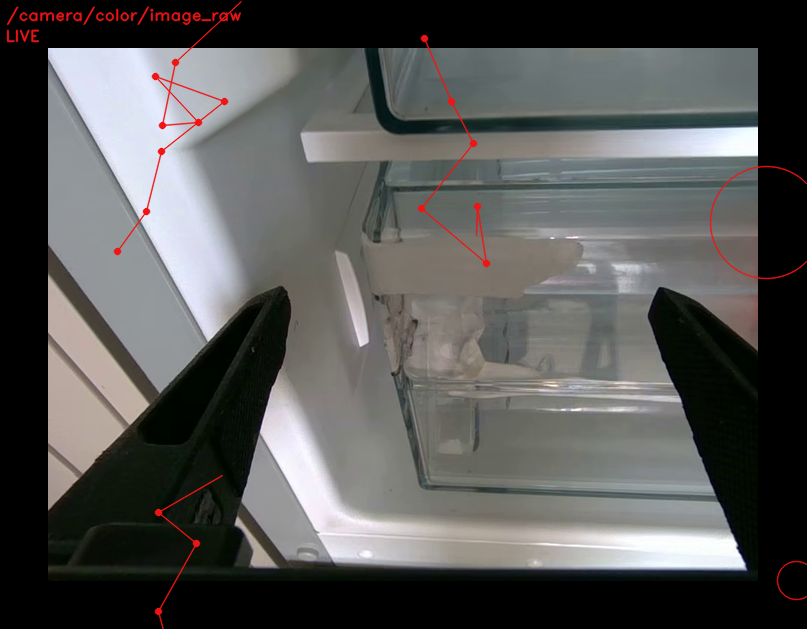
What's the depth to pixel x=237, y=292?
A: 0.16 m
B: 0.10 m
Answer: A
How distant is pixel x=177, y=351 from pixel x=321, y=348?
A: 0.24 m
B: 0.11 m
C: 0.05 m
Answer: C
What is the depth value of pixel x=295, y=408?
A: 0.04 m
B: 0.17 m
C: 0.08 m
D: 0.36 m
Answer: B
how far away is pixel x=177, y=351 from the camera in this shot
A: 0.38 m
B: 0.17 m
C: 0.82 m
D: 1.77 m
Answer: B
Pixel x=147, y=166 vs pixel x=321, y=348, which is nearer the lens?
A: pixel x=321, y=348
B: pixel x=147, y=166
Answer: B
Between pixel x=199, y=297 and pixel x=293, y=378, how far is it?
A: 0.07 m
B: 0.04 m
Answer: B
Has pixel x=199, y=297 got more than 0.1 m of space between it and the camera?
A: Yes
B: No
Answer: A
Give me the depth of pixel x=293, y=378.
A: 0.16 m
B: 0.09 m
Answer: A
